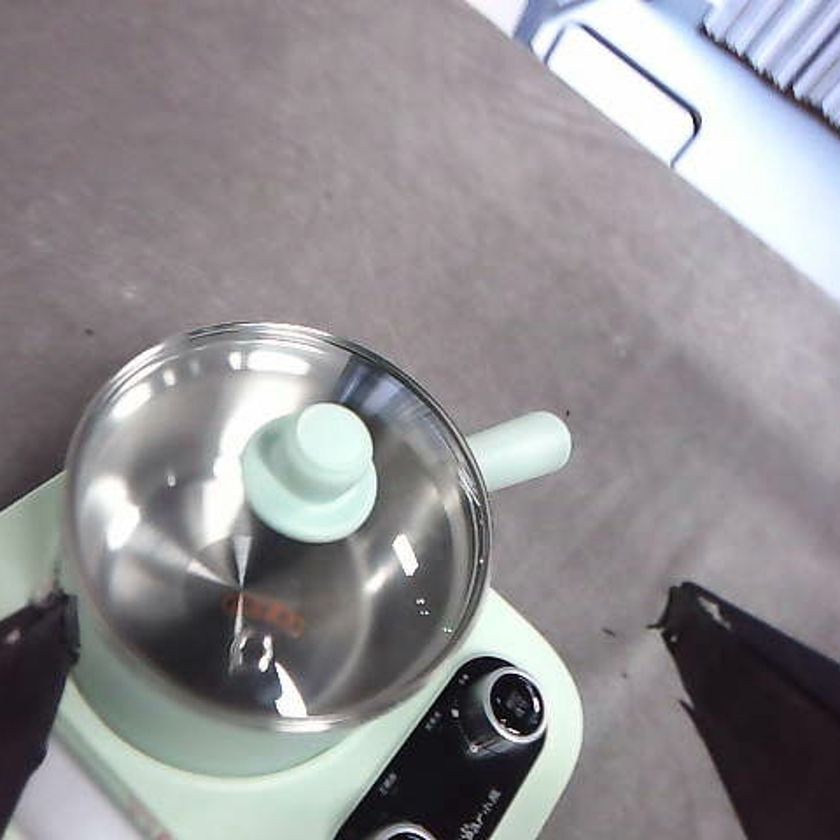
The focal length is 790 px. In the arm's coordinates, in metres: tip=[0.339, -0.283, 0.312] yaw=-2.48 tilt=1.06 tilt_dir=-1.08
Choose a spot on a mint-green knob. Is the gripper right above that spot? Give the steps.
Mint-green knob: at (310, 471)
Spot straight below the gripper: below the image
Offset right in the image ≈ 0.007 m
Offset up in the image ≈ 0.093 m
Image right, in the arm's axes = (cos(yaw), sin(yaw)) = (cos(-2.48), sin(-2.48)) = (-0.789, -0.614)
Image up, in the arm's axes = (-sin(yaw), cos(yaw)) = (0.614, -0.789)
Move = offset right × image right + offset up × image up = 0.007 × (-0.789, -0.614) + 0.093 × (0.614, -0.789) = (0.052, -0.078) m
Target = tip + move = (0.339, -0.283) + (0.052, -0.078) = (0.391, -0.361) m
Length of the move = √(0.052² + (-0.078)²) = 0.094 m
Lined up (within 0.02 m)? 0.094 ≥ 0.02, so no
